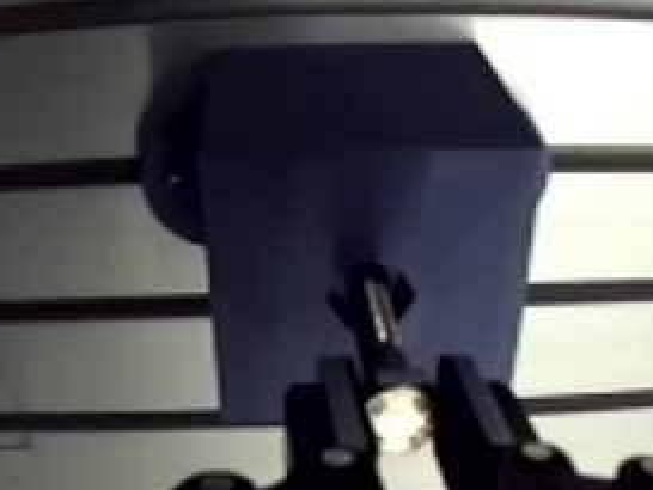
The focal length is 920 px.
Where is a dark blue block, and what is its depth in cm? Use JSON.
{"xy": [371, 158], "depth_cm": 19.2}
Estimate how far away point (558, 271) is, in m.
0.288
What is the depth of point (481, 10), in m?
0.242
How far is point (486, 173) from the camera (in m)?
0.193
